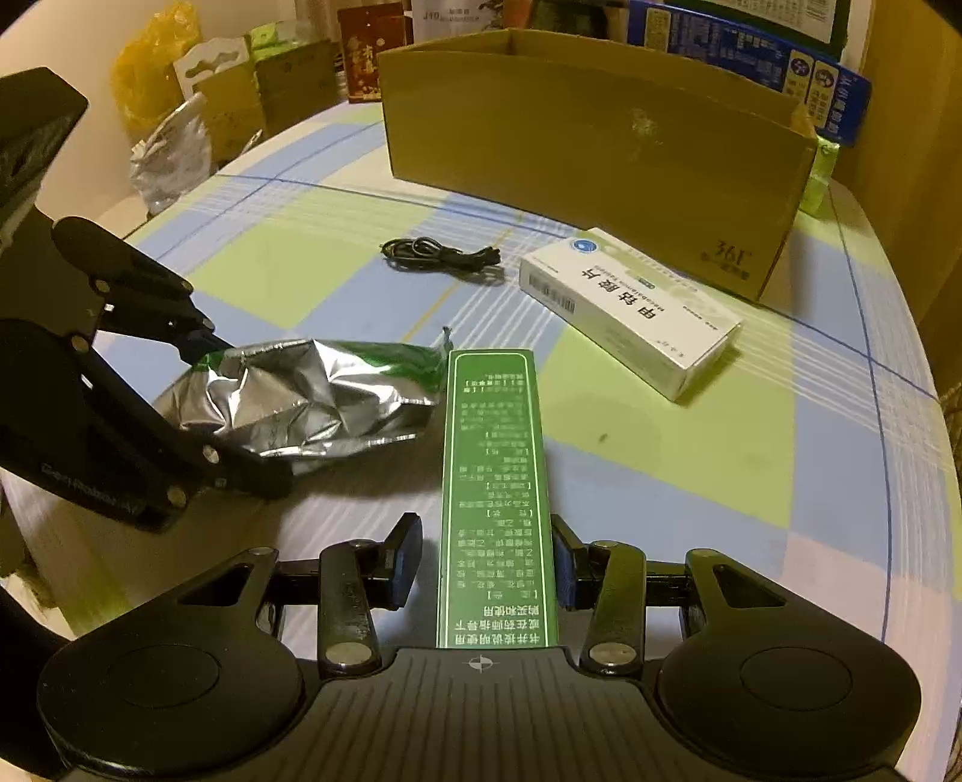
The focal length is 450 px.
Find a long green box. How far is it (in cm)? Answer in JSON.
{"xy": [496, 598], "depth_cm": 9.5}
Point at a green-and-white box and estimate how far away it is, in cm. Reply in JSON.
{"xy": [653, 319], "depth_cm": 22.1}
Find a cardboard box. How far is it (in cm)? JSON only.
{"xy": [683, 159], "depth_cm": 22.6}
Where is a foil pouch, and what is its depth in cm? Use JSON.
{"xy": [308, 403], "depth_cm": 16.8}
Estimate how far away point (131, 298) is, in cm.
14.1
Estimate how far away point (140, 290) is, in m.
0.152
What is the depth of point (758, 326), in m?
0.256
